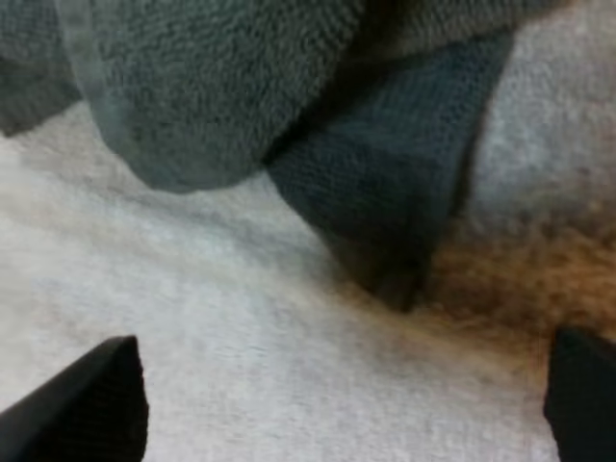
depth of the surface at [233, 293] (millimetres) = 216
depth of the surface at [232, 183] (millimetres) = 207
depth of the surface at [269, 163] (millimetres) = 179
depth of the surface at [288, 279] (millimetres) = 205
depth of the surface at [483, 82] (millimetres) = 165
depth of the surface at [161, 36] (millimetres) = 131
